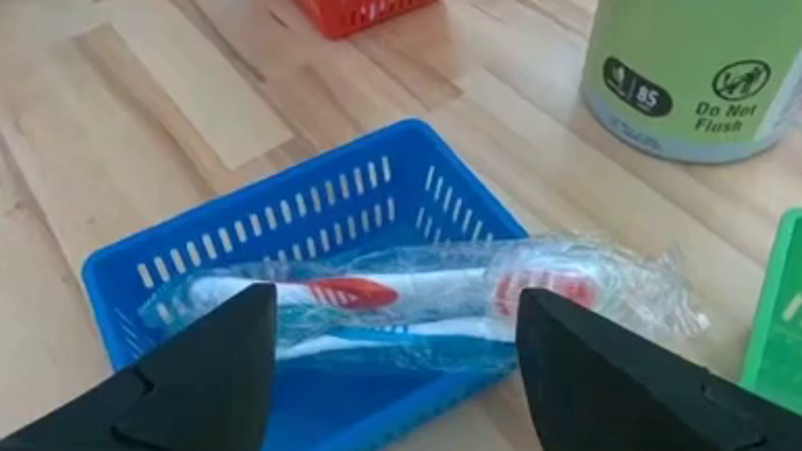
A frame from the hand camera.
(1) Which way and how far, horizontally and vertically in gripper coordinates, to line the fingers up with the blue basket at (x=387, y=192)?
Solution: 0.7cm right / 5.3cm down
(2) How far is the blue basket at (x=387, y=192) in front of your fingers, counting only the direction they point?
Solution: About 19.6cm
